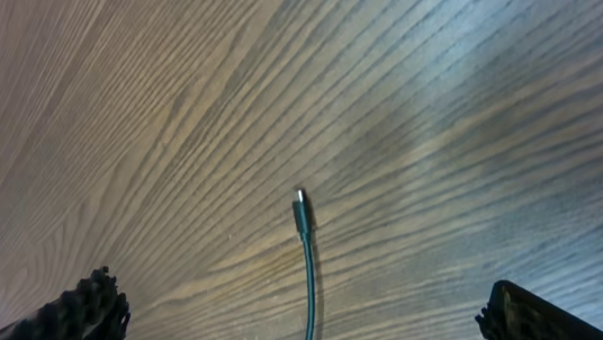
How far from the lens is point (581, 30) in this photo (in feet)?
0.485

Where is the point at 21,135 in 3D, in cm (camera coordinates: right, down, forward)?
(-29.2, -3.6, 38.6)

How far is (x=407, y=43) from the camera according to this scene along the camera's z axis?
0.182 meters

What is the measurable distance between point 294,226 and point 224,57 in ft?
0.395

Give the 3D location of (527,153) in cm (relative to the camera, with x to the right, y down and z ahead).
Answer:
(10.8, -0.8, 17.0)

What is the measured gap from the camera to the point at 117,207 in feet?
1.110

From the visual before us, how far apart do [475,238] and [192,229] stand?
0.682 ft

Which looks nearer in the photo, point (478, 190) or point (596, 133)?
point (596, 133)

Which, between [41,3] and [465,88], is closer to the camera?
[465,88]

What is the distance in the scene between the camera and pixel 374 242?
0.222 metres

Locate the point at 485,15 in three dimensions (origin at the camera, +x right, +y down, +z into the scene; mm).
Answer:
(84, -71, 163)

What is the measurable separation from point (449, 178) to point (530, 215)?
42mm

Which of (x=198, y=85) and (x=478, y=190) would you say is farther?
(x=198, y=85)

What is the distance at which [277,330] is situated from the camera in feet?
0.925

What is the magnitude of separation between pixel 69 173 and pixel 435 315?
0.351m

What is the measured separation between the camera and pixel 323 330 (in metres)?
0.260

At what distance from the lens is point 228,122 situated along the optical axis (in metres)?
0.250

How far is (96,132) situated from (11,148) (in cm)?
15.7

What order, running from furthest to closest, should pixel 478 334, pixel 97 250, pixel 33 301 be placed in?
pixel 33 301
pixel 97 250
pixel 478 334

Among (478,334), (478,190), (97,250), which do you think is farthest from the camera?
(97,250)

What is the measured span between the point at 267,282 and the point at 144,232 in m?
0.130

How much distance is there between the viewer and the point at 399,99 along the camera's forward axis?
0.191 metres

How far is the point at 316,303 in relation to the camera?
0.256 meters
